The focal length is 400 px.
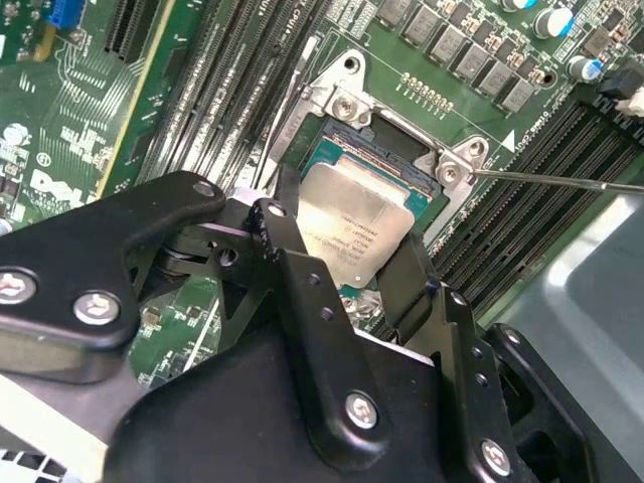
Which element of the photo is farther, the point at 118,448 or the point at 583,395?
the point at 583,395

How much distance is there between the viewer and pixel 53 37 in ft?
0.415

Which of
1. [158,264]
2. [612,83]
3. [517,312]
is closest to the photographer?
[158,264]

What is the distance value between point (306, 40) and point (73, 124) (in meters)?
0.090

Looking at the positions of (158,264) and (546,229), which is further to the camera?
(546,229)

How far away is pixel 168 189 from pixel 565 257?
0.163 m

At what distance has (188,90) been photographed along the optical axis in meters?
0.138

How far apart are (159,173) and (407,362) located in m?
0.116

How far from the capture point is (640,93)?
12.7cm

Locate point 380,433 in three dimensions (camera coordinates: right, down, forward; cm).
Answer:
(0.9, 2.9, 6.0)

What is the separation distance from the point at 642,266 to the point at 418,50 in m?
0.113

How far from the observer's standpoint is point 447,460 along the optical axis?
6.8 centimetres

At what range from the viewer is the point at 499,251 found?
6.69 inches

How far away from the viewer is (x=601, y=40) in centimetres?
13.3

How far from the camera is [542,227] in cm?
16.6

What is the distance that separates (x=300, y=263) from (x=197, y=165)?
0.082m

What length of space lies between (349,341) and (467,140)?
4.16 inches

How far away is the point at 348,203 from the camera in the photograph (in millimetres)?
139

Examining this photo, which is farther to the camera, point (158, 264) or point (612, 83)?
point (612, 83)

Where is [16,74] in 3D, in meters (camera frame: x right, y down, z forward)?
(-0.105, -0.057, 0.137)

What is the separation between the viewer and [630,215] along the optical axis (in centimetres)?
15.8

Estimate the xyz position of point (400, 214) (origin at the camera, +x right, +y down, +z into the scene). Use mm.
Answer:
(28, -9, 141)

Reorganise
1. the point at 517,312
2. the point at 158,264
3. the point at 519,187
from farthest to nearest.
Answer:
the point at 517,312 → the point at 519,187 → the point at 158,264
